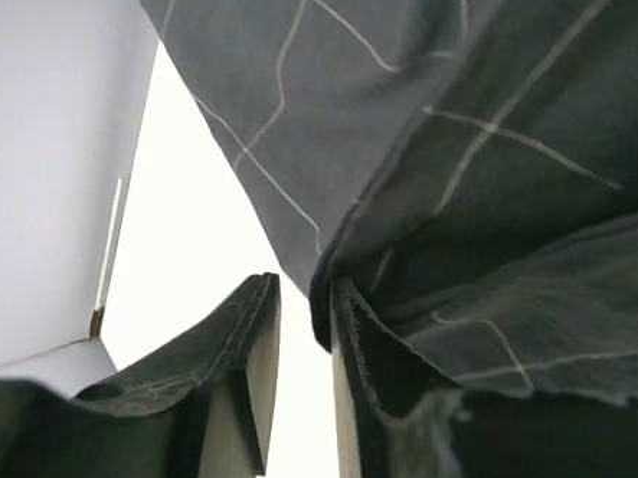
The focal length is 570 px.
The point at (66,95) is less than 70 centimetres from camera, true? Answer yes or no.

yes

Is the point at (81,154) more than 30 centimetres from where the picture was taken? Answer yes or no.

yes

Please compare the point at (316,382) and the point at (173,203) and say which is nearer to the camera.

the point at (316,382)

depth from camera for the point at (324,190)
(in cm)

22.5 centimetres

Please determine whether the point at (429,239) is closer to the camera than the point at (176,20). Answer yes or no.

yes

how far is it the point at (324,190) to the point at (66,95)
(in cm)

25.6 centimetres

